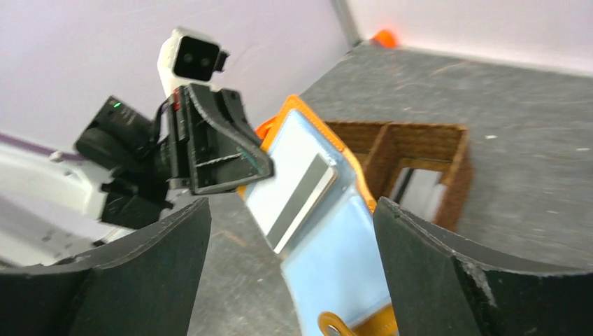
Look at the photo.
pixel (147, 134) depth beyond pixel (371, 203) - 5.4 in
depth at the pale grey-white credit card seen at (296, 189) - 8.2 in
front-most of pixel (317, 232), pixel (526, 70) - pixel (317, 232)
